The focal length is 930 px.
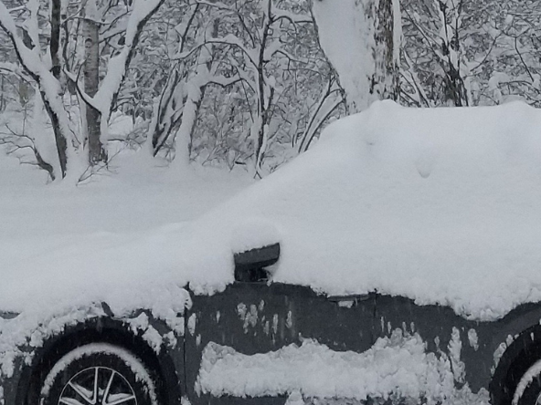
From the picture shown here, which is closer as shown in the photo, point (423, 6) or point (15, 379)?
point (15, 379)

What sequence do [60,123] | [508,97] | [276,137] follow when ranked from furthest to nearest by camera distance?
[276,137] > [508,97] > [60,123]

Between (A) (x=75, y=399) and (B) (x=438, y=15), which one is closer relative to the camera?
(A) (x=75, y=399)

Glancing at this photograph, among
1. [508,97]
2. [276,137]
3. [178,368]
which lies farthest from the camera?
[276,137]

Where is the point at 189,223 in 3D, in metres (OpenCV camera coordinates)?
(-0.44, 0.11, 5.25)

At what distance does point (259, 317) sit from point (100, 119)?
44.2 feet

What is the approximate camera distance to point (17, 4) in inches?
1233

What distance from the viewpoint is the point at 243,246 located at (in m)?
4.67

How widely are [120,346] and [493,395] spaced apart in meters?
1.89

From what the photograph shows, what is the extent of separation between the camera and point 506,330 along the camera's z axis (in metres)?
4.41

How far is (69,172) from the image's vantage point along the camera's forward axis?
16411mm

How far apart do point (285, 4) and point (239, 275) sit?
59.4 ft

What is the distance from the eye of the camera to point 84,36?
20235 millimetres

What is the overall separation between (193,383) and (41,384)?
80 centimetres

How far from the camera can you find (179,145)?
2039cm

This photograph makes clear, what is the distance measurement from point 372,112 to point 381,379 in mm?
1514

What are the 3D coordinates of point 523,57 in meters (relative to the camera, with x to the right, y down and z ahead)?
(5.77, -3.33, 21.02)

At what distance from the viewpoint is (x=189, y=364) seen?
186 inches

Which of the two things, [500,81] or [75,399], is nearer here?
[75,399]

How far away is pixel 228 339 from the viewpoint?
4708 millimetres

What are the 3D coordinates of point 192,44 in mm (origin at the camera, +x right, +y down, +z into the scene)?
(-1857, -3809, 22904)

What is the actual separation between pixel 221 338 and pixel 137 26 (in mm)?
13353

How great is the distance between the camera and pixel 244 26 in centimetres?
2132
